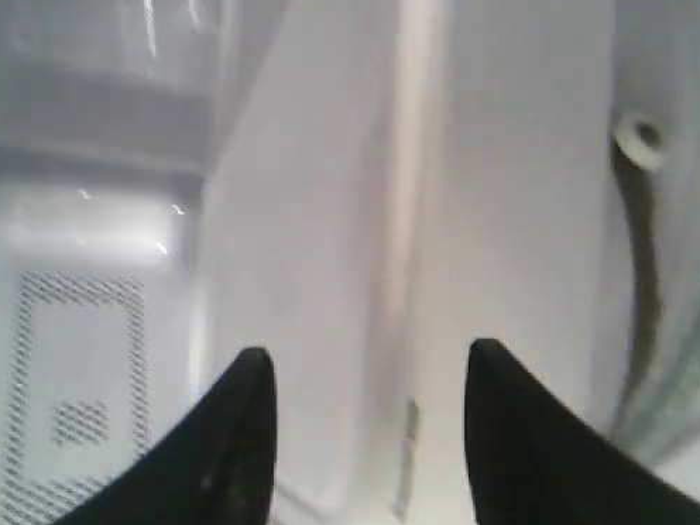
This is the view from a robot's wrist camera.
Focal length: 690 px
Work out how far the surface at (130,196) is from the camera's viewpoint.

342 millimeters.

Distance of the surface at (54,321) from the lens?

316 millimeters.

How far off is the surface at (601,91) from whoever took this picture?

176 millimeters.

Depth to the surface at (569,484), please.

76 millimeters.

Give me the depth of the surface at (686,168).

158 millimeters.

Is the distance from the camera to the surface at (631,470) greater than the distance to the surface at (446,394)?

Nope.

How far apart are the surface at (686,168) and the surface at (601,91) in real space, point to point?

31 millimeters.

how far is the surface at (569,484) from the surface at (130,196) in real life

301 millimeters.

